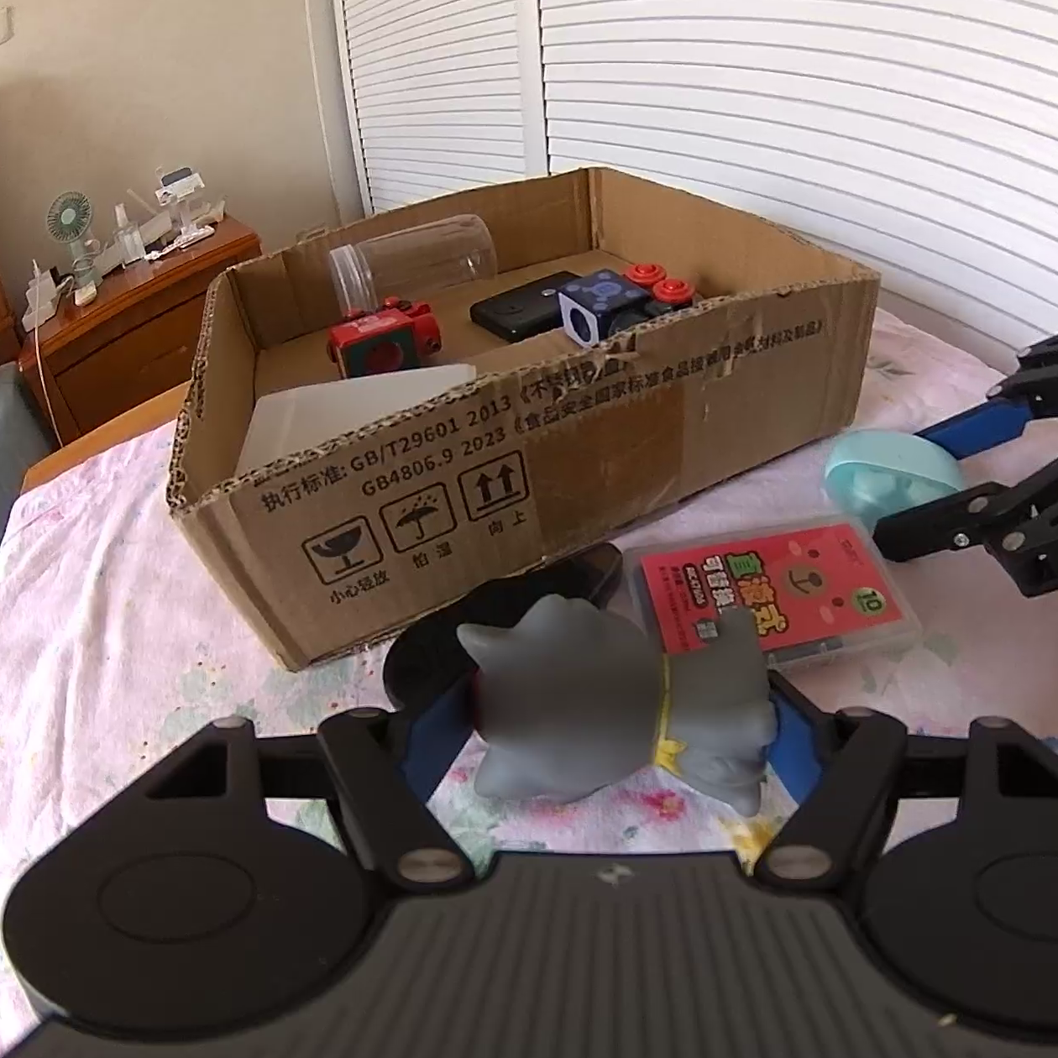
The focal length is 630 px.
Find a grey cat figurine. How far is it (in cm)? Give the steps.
Pixel: (614, 700)
Opposite edges: (474, 694), (774, 714)
Apparent size = √((774 − 474)² + (714 − 694)²) = 301 px
Actual size ≈ 6.2 cm
Distance = focal length × actual size / apparent size = 630 × 6.2 / 301 = 13.0 cm
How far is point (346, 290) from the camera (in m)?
0.29
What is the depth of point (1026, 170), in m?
0.32
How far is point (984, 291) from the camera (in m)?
0.40
